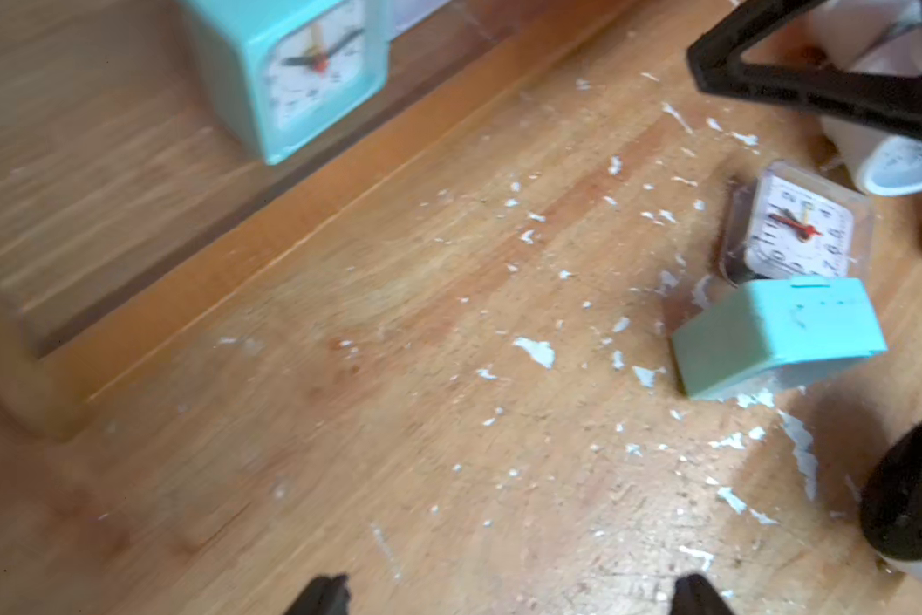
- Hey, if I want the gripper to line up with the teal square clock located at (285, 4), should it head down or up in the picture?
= up
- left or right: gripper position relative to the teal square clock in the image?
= right
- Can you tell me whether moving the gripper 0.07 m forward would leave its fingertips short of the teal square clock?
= yes
